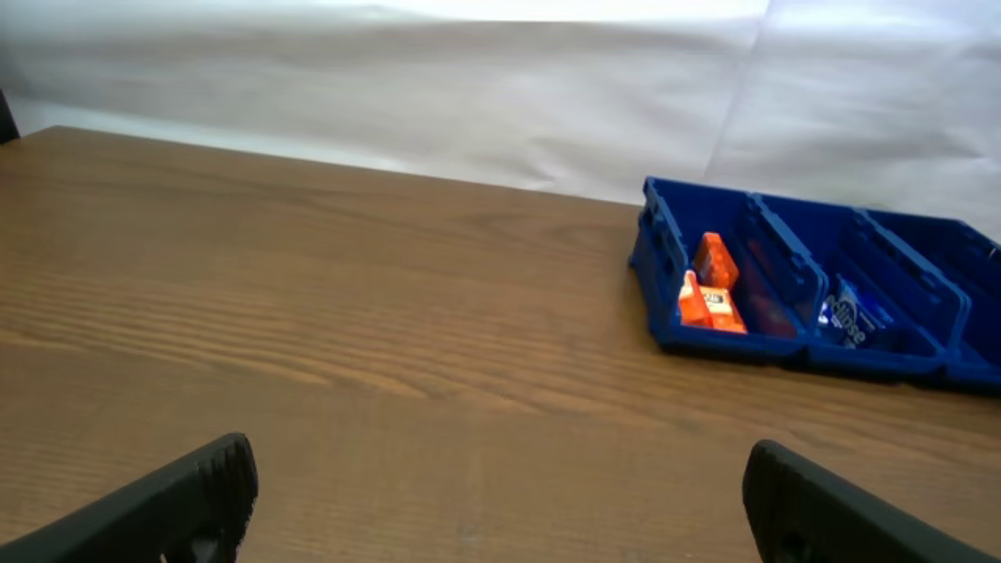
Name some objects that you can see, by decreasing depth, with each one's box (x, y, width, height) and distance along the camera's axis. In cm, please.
- blue plastic bin: [871, 211, 130, 178]; 44.5 cm
- orange snack box: [694, 231, 44, 60]; 43.2 cm
- dark blue snack package: [818, 274, 81, 76]; 40.2 cm
- orange snack box: [701, 286, 45, 49]; 39.6 cm
- orange snack box: [679, 271, 33, 57]; 39.6 cm
- blue plastic bin: [630, 177, 194, 184]; 39.0 cm
- blue plastic bin: [762, 195, 208, 183]; 37.0 cm

